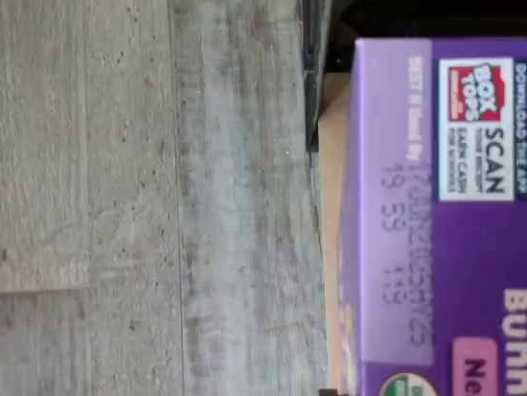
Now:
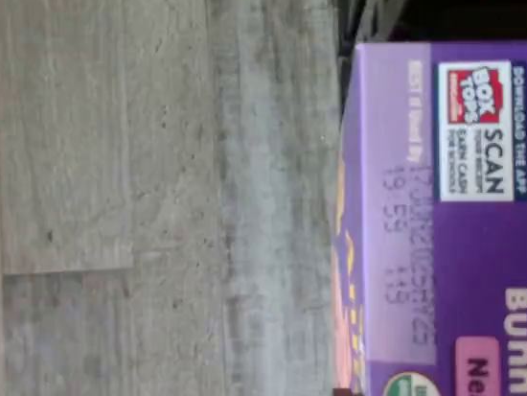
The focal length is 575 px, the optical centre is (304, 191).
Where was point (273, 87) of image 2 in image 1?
[238, 101]
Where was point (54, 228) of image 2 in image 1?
[8, 246]
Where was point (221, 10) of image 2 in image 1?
[185, 22]
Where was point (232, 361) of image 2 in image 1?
[191, 385]
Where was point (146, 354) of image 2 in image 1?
[101, 378]
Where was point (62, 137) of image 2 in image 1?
[19, 152]
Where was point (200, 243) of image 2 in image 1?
[160, 261]
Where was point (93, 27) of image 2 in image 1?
[53, 39]
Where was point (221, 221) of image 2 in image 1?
[182, 239]
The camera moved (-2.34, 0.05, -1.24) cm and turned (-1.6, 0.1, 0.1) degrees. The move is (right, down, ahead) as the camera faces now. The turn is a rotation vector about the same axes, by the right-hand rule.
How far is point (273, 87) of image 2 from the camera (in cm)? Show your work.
Same point in image 1: (238, 101)
Lens distortion: small
Without the rotation = (238, 101) rotated by (1.6, -0.1, -0.1) degrees = (236, 85)
Shift in x = 236 − 273 = -37 px
Pixels from centre = 236 − 304 = -68 px
Depth = (focal length × move right − pixels from centre × move ahead) ÷ shift = (575 × (-2.34) − (-68) × (-1.24)) ÷ (-37) = (-1345.5 − 84.32) ÷ (-37) = -1429.82 ÷ (-37) = 38.6 cm
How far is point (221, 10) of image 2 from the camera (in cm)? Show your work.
Same point in image 1: (185, 22)
Lens distortion: small
Without the rotation = (185, 22) rotated by (1.6, -0.1, -0.1) degrees = (183, 5)
Shift in x = 183 − 221 = -38 px
Pixels from centre = 183 − 304 = -121 px
Depth = (focal length × move right − pixels from centre × move ahead) ÷ shift = (575 × (-2.34) − (-121) × (-1.24)) ÷ (-38) = (-1345.5 − 150.04) ÷ (-38) = -1495.54 ÷ (-38) = 39.4 cm
